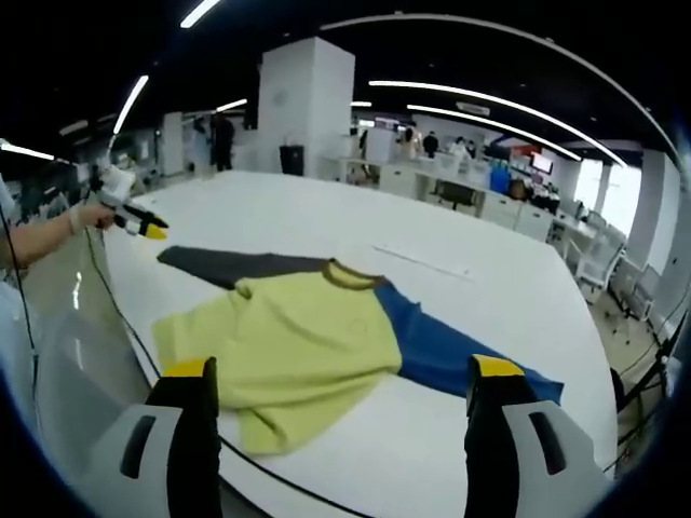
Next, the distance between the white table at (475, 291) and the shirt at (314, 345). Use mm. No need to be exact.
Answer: Approximately 376 mm.
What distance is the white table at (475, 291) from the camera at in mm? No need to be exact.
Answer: Roughly 456 mm.
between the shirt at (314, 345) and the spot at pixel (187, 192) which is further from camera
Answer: Farther: the spot at pixel (187, 192)
